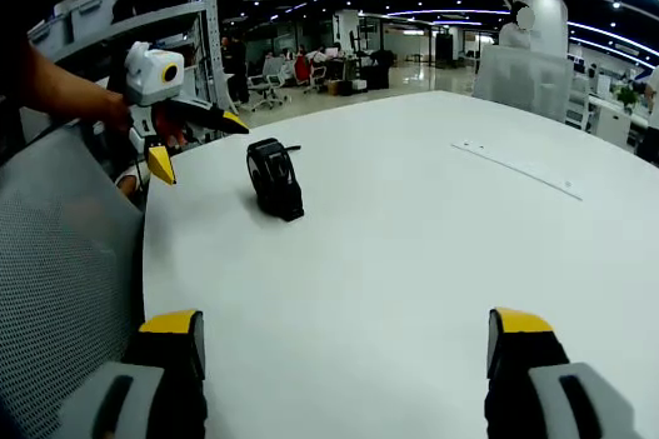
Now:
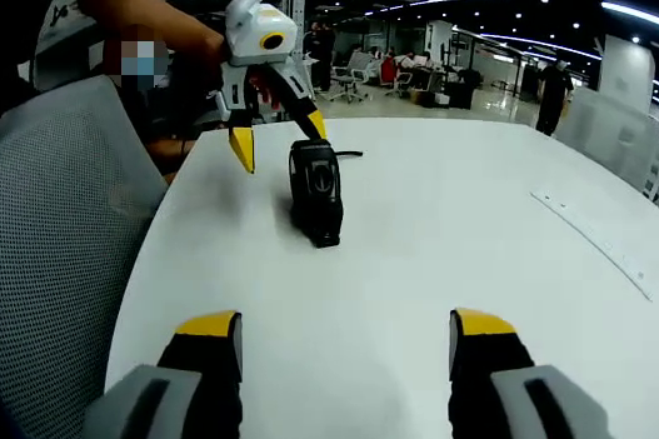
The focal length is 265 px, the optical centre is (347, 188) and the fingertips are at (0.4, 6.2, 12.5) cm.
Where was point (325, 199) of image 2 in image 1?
[285, 182]
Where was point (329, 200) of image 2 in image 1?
[288, 183]
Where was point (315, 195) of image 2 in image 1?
[277, 180]
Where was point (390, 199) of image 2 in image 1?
[334, 175]
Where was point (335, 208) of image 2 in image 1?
[294, 187]
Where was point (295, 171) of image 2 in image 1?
[256, 168]
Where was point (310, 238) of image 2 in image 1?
[279, 216]
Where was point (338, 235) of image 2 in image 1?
[302, 208]
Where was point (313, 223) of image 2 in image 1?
[280, 202]
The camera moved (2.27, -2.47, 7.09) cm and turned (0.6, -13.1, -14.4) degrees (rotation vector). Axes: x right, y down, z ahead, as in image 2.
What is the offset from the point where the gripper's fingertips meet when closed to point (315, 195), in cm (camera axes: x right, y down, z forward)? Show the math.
In image 1: (277, 180)
Lens distortion: too large to triangulate
Depth by eye ~ 25.7 cm
Right of the camera = (x - centre x) * depth / focal length = (315 - 347) * 25.7 / 265 = -3.1 cm
Down from the camera = (y - centre y) * depth / focal length = (195 - 188) * 25.7 / 265 = 0.7 cm
From the fingertips = (right, down, depth) - fingertips = (-3.1, 0.7, 25.7) - (0.4, 6.2, 12.5) = (-3.5, -5.5, 13.2) cm
Between the fingers? no
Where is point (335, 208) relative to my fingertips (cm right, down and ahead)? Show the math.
In image 1: (294, 187)
Lens distortion: small
With the camera's turn undone = (294, 187) rotated by (-0.6, 13.1, 14.4) degrees = (356, 184)
Shift in y = 184 - 208 = -24 px
Pixels from centre = 184 - 188 = -4 px
Depth = (focal length * move down - pixels from centre * move ahead) / shift = (265 * (-2.47) - (-4) * 7.09) / (-24) = (-654.55 - (-28.36)) / (-24) = -626.19 / (-24) = 26.1 cm
Right of the camera = (x - centre x) * depth / focal length = (335 - 347) * 26.1 / 265 = -1.2 cm
Down from the camera = (y - centre y) * depth / focal length = (208 - 188) * 26.1 / 265 = 2.0 cm
From the fingertips = (right, down, depth) - fingertips = (-1.2, 2.0, 26.1) - (0.4, 6.2, 12.5) = (-1.6, -4.2, 13.6) cm
Between the fingers? no
